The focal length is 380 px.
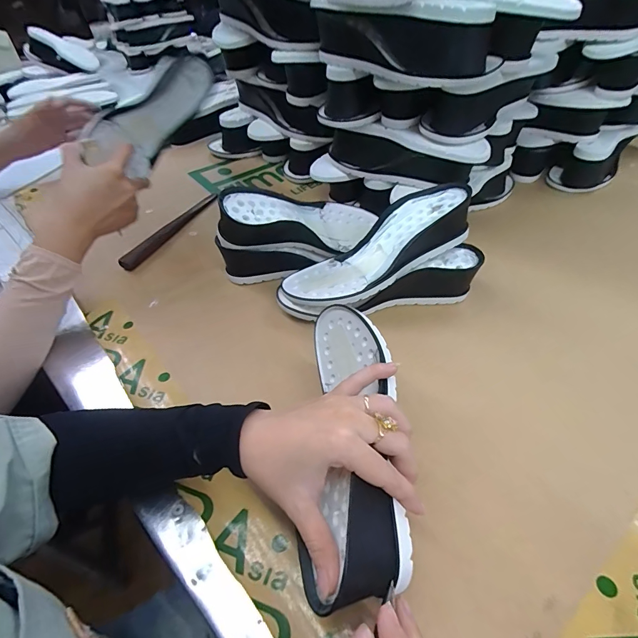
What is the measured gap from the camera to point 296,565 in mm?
286

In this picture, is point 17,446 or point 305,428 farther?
point 17,446

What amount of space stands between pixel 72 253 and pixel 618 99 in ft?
2.640

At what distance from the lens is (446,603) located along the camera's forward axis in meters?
0.263

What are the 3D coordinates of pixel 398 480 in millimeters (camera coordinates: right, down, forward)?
(53, 108, 255)

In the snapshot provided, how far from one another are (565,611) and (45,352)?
21.37 inches

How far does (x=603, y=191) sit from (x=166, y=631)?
2.845 feet

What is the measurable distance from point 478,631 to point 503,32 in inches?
21.75

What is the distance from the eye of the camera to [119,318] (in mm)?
482

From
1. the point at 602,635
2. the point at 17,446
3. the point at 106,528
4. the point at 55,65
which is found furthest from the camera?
the point at 55,65

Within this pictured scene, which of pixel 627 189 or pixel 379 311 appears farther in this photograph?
pixel 627 189

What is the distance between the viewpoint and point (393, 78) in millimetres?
465

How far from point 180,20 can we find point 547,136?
1340 millimetres

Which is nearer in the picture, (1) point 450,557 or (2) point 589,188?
(1) point 450,557

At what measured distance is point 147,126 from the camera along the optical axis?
563mm

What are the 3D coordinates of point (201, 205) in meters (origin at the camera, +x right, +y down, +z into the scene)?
(-0.201, -0.195, 0.656)

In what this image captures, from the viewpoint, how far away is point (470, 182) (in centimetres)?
55.5

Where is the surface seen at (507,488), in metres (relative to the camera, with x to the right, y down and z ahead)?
(0.158, 0.142, 0.320)

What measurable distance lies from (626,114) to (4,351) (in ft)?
3.122

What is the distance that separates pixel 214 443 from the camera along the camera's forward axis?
0.276 metres

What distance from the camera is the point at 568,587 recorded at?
0.875 ft

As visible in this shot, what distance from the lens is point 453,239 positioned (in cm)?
45.8

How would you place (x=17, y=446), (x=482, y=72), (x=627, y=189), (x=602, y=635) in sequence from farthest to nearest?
(x=627, y=189)
(x=482, y=72)
(x=17, y=446)
(x=602, y=635)
